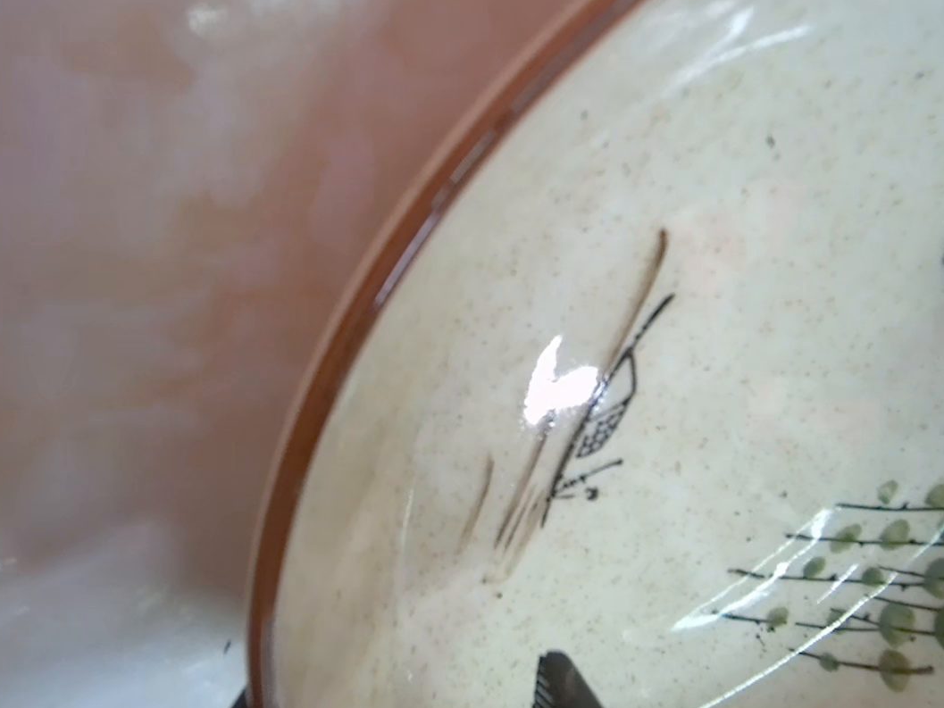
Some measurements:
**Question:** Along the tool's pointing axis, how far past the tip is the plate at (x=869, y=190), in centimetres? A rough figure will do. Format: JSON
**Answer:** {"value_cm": 3}

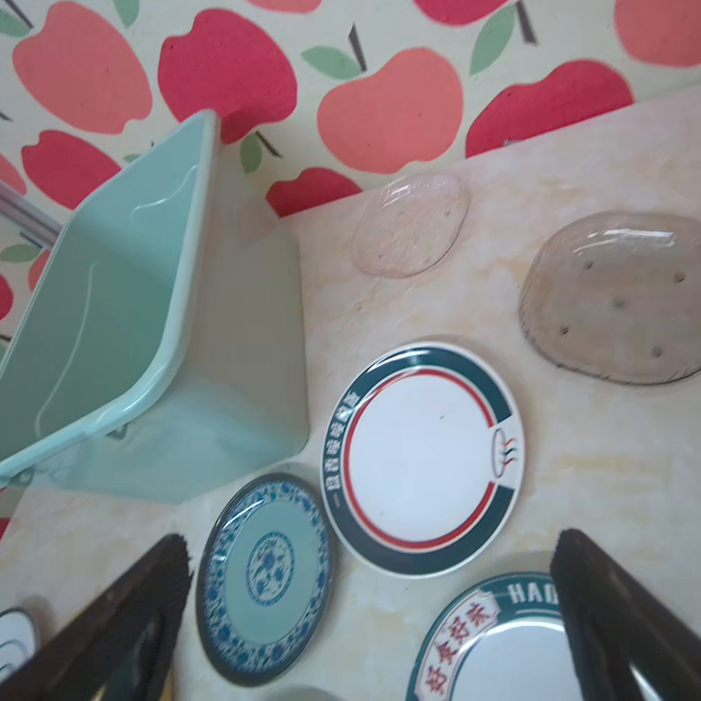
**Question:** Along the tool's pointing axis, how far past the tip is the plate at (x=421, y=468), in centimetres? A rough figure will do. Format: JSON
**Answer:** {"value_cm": 20}

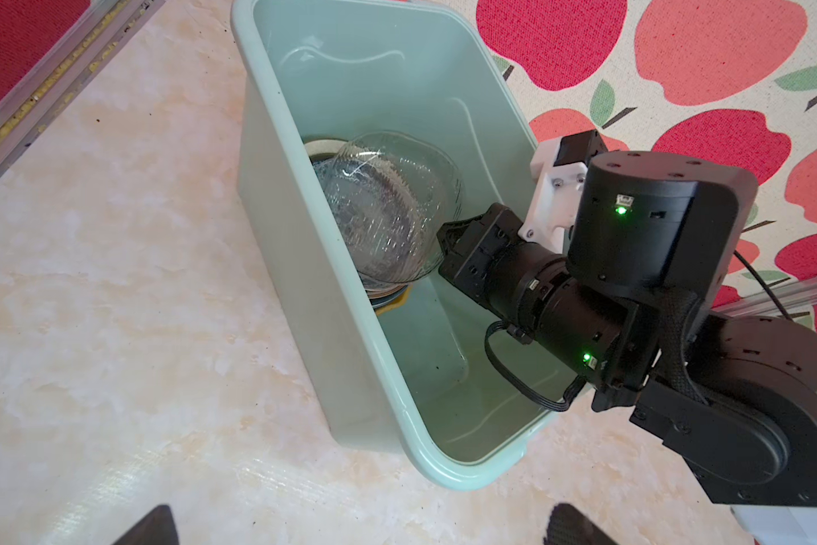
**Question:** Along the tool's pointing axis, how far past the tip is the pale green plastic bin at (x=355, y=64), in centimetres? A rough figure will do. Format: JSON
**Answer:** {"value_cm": 37}

